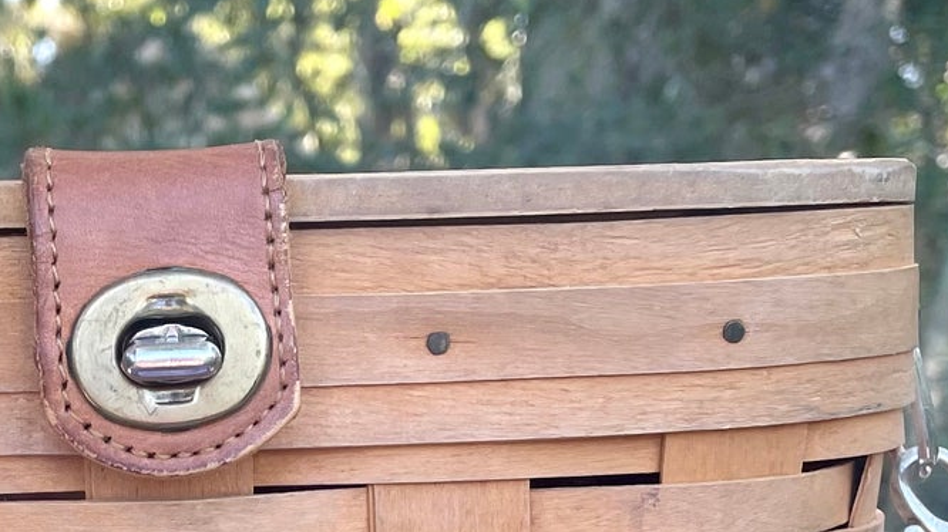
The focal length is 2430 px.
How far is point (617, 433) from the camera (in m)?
0.33
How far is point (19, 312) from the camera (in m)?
0.32
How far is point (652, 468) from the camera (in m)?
0.33
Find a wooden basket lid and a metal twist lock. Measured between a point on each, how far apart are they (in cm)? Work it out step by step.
Wooden basket lid: at (312, 204), depth: about 32.6 cm
Metal twist lock: at (170, 349), depth: about 31.2 cm
Difference in the image plane: about 2.8 cm
Depth difference = 32.6 - 31.2 = 1.4 cm
Distance = sqrt(difference in the image plane^2 + depth difference^2) = sqrt(2.8^2 + 1.4^2) = 3.1 cm
